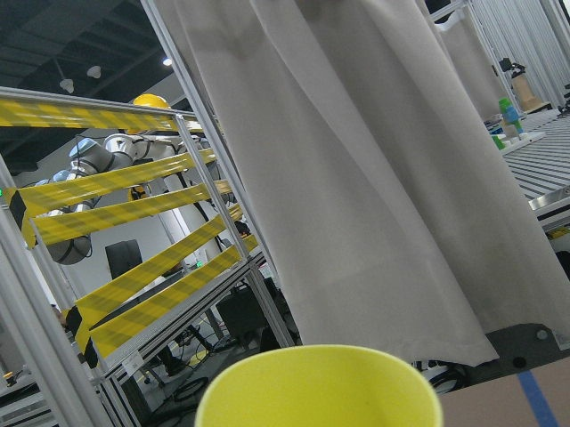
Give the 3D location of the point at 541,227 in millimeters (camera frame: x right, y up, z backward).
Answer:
(493, -23, -791)

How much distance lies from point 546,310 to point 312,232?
1.574 feet

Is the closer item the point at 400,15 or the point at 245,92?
the point at 400,15

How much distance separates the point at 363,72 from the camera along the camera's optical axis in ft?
2.78

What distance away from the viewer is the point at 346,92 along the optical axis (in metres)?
0.81

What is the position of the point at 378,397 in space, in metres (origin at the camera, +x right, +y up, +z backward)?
(0.035, -0.068, -0.154)

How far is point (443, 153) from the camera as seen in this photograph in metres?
0.81

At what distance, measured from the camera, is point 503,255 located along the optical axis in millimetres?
809

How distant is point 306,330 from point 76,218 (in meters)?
0.92

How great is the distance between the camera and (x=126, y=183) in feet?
5.56

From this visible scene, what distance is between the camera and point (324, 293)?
0.94 metres

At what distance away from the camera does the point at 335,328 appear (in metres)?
0.94

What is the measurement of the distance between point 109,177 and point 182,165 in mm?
573

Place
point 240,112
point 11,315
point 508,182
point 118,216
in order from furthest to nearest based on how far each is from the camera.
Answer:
point 118,216 → point 240,112 → point 508,182 → point 11,315

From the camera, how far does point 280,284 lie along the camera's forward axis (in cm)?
94.2

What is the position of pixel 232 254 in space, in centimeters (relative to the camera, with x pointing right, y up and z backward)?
(-28.3, -21.6, -224.7)

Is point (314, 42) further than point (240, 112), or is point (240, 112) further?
point (240, 112)

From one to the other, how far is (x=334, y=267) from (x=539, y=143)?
3.121ft

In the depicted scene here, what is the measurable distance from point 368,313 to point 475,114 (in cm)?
46.6

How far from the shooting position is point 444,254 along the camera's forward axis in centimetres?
85.3

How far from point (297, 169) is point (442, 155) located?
309 mm

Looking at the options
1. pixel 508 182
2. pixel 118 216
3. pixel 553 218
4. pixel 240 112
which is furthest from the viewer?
pixel 118 216

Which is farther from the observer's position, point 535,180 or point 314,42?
point 535,180
